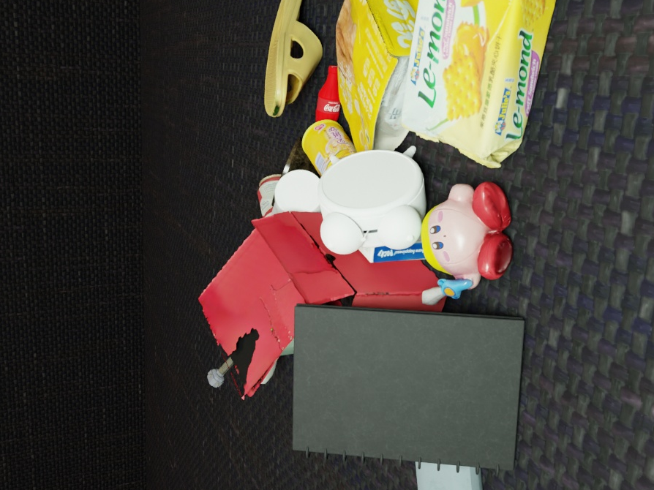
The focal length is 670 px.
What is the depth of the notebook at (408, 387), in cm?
69.5
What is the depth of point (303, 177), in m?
1.069
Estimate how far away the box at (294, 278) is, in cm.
81.7
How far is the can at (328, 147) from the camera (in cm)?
97.8
